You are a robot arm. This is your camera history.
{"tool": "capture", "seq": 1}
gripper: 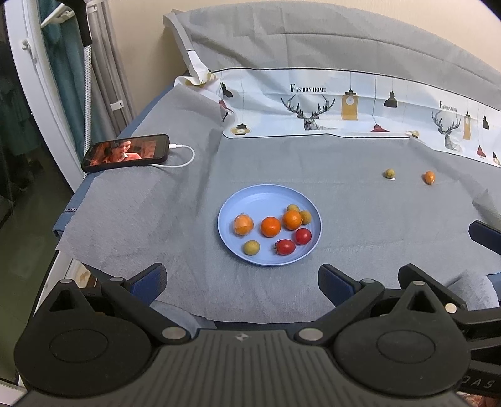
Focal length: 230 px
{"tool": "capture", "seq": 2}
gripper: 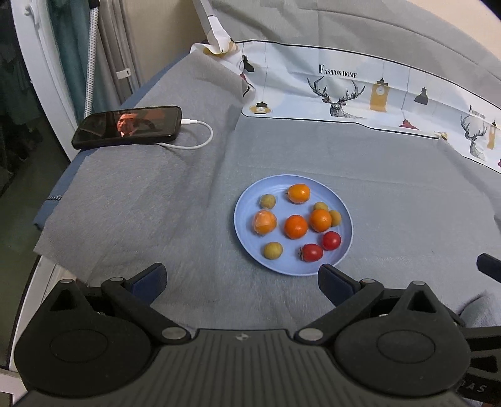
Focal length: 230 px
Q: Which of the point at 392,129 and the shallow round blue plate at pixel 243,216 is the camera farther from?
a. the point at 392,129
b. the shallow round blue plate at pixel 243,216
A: a
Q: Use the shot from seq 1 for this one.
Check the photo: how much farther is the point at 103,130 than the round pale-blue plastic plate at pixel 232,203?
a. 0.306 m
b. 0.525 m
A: a
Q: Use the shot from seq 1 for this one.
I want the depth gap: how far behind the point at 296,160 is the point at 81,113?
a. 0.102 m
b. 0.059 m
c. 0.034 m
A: a
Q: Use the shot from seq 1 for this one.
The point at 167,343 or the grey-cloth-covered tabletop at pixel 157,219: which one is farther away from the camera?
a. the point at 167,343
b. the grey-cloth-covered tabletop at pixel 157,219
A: b
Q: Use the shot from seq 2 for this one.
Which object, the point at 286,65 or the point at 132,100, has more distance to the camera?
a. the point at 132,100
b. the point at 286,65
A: b
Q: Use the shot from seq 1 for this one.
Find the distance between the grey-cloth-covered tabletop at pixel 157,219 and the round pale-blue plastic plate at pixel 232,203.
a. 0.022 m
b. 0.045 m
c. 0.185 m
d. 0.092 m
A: c
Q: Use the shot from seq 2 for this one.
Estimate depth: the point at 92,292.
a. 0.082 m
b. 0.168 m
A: a
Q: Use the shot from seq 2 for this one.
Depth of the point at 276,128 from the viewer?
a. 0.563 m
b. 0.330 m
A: a
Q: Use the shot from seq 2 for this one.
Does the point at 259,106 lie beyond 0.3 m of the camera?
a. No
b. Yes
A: b
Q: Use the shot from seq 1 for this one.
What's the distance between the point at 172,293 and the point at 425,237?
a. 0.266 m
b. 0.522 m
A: b
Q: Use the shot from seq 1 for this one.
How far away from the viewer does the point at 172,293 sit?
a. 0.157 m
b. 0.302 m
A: b
